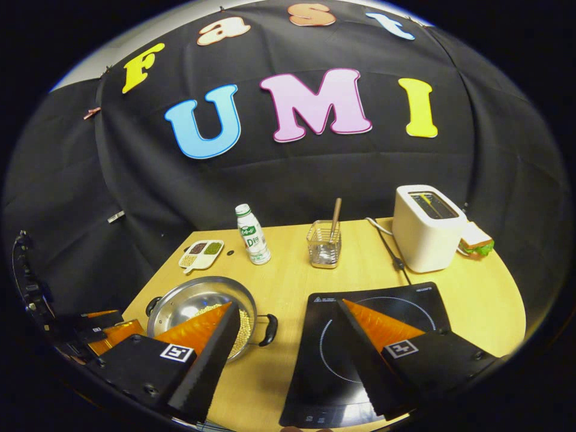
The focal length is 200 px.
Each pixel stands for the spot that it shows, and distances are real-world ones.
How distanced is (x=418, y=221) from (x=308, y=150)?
0.48 metres

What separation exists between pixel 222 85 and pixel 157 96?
12.07 inches

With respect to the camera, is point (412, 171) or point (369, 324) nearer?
point (369, 324)

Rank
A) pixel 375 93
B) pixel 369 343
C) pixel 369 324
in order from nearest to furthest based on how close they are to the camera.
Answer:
pixel 369 343
pixel 369 324
pixel 375 93

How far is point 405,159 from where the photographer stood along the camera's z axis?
64.5 centimetres

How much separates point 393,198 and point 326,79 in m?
0.60

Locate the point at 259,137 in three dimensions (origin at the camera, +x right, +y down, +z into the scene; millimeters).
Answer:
(-103, -326, 653)

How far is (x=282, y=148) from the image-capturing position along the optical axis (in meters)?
0.67

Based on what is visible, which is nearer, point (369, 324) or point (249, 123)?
point (369, 324)

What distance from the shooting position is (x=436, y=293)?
0.26 m

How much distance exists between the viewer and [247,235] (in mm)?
502

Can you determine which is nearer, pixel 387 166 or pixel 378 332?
pixel 378 332

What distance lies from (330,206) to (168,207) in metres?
0.76

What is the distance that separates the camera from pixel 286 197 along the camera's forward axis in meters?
0.78

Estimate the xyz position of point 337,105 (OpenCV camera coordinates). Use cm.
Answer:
(18.0, -45.4, 57.5)

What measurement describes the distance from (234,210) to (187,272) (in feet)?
1.20

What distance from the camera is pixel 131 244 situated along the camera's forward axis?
872 millimetres

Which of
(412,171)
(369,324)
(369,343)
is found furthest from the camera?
(412,171)

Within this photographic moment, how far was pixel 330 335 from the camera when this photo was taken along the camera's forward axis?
0.27m

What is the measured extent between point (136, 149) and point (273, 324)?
0.95 metres

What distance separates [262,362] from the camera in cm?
26.4

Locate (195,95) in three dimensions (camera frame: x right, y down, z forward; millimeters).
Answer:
(-352, -536, 542)

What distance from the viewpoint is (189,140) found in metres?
0.64
